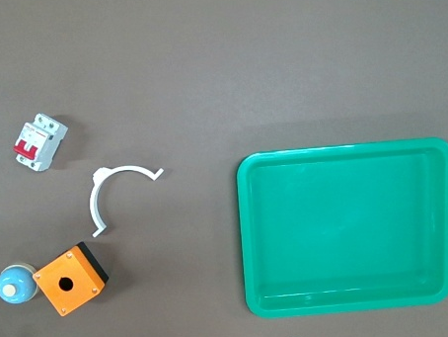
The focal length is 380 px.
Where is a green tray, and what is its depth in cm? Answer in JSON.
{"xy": [348, 225], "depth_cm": 61.5}
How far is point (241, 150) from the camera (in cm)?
59.9
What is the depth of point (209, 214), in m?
0.61
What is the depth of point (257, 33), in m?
0.57
